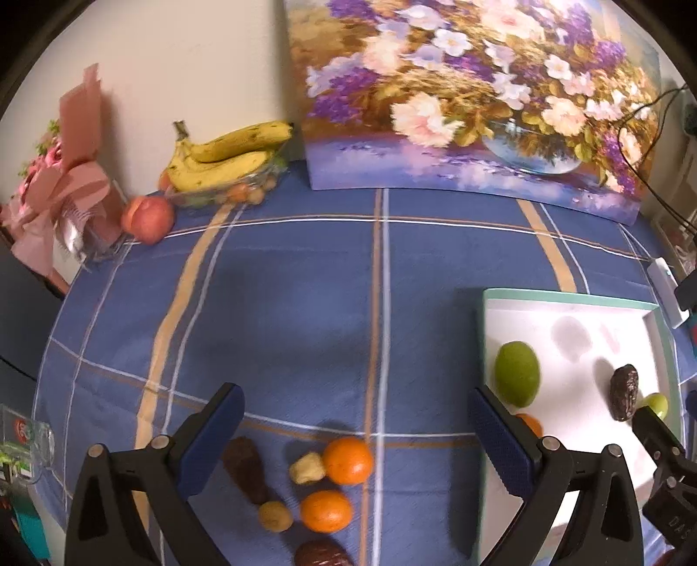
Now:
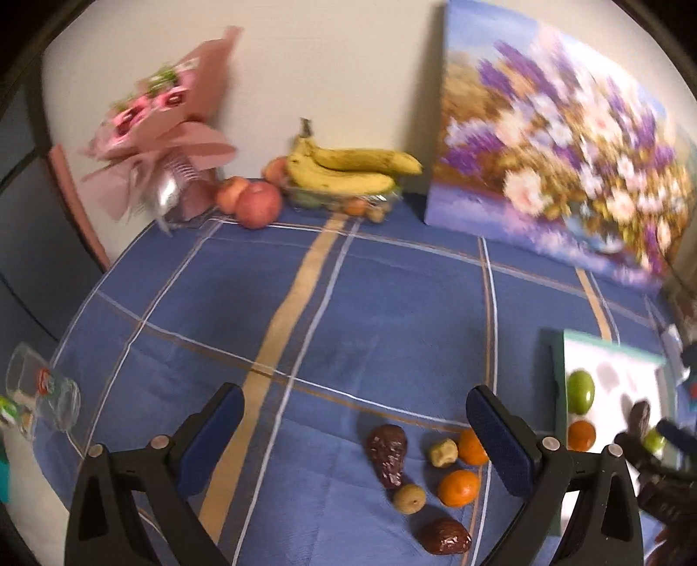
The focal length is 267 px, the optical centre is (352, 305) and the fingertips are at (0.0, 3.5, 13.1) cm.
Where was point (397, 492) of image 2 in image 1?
[260, 508]
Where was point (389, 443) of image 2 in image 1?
[238, 458]
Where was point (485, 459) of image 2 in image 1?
[369, 473]
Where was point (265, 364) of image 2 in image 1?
[153, 381]
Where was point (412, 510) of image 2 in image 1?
[276, 529]
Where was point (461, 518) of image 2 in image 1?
[346, 541]
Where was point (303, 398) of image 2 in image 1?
[180, 411]
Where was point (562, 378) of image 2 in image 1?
[484, 354]
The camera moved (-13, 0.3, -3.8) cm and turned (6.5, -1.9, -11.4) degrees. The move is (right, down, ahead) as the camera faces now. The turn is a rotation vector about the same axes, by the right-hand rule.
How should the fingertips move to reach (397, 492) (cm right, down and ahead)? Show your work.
Same point in image 1: (260, 508)
Lens distortion: too large to triangulate
Depth ≈ 17.3 cm
Right of the camera ≈ 3.6 cm
Down from the camera ≈ 14.9 cm
From the fingertips = (right, down, depth) − fingertips = (3.6, 14.9, 17.3) − (0.0, 3.5, 13.1) = (3.6, 11.4, 4.2) cm
Would closing now pinch that exact spot? no
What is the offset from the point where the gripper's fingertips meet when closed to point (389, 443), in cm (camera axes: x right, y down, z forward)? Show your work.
Same point in image 1: (238, 458)
Lens distortion: too large to triangulate
Depth ≈ 18.6 cm
Right of the camera ≈ 2.9 cm
Down from the camera ≈ 10.7 cm
From the fingertips = (right, down, depth) − fingertips = (2.9, 10.7, 18.6) − (0.0, 3.5, 13.1) = (2.9, 7.2, 5.5) cm
Would closing now pinch that exact spot? no
